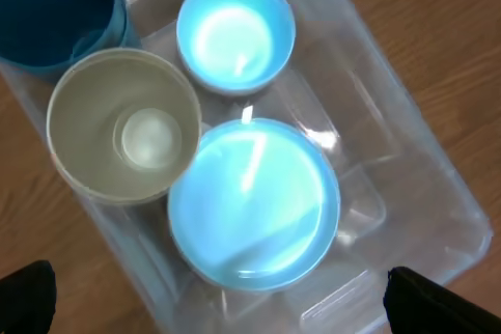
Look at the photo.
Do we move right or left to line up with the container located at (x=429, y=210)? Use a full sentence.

To reach the container, the hand has to go right.

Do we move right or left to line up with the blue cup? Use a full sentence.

To reach the blue cup, the hand has to go left.

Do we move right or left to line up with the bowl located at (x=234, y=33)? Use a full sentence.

To reach the bowl, the hand has to go right.

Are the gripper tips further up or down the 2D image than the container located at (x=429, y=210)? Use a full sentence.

In the 2D image, the gripper tips appear further down.

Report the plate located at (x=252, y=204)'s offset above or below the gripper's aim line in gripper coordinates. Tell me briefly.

The gripper should go 0.147 m down.

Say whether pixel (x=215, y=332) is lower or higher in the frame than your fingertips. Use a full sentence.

Pixel (x=215, y=332) is lower in the frame.

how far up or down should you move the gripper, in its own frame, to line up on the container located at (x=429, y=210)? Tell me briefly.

It's 0.130 m down.

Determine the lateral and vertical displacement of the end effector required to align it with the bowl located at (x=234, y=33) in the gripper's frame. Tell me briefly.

Move 0.011 m right and 0.034 m up.

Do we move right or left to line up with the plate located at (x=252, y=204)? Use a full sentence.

To reach the plate, the hand has to go right.

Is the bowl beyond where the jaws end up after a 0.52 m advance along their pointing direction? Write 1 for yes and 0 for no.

0

